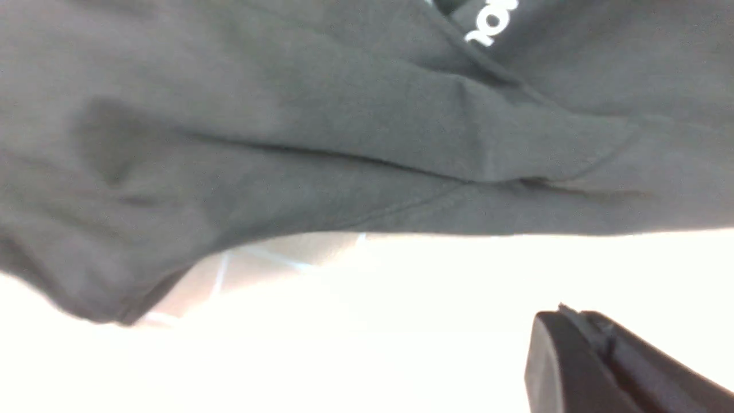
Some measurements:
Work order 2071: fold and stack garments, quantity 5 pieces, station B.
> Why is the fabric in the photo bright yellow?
It isn't yellow; it's dark grey.
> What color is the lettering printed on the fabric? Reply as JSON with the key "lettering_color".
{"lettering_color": "white"}
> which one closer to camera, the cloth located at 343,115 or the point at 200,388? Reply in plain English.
Pretty sure it's the cloth located at 343,115.
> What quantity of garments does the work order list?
5 pieces
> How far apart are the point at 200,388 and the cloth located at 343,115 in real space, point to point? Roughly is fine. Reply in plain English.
Looks like 13 cm.
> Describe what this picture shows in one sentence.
A rumpled dark grey garment lies across a bright, washed-out pale surface, with a dark gripper part poking in at the lower right.
